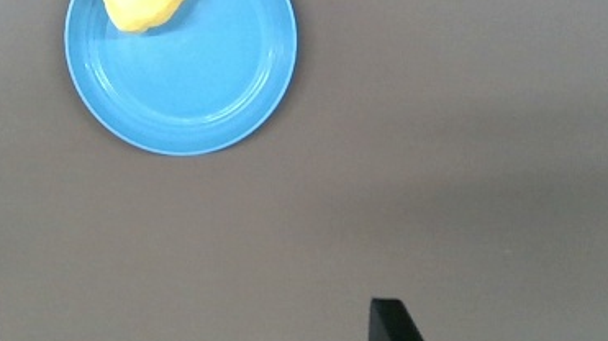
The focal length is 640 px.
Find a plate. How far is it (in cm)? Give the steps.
Location: (187, 86)
Edge pixels: (64, 39), (295, 39)
Apparent span = 295 - 64 = 231 px
Physical span ≈ 20.0 cm
Depth = focal length · physical span / apparent span = 640 · 20.0 / 231 = 55.4 cm
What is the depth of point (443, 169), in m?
0.574
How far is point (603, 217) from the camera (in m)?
0.575
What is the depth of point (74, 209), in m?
0.588
